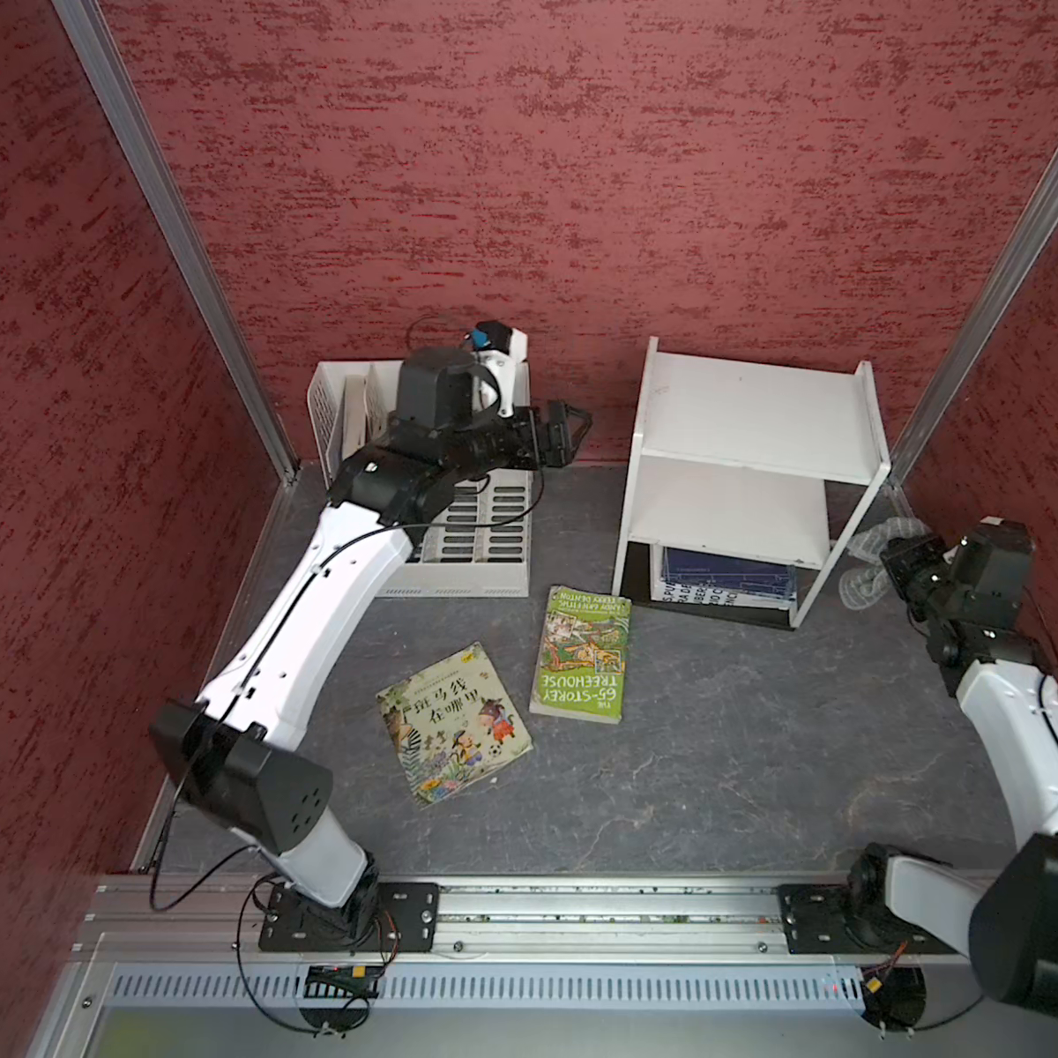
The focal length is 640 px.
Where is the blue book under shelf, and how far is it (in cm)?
(691, 575), 97.6 cm
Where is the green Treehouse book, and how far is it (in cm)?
(582, 668), 93.4 cm
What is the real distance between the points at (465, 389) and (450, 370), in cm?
2.1
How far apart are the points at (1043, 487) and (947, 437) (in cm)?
24.1
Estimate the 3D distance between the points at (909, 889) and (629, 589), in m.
0.539
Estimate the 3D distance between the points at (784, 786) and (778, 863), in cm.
10.0
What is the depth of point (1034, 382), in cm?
91.8
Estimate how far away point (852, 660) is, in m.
0.995
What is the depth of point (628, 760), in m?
0.880
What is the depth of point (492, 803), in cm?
84.1
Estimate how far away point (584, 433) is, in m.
0.687
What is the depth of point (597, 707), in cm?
89.7
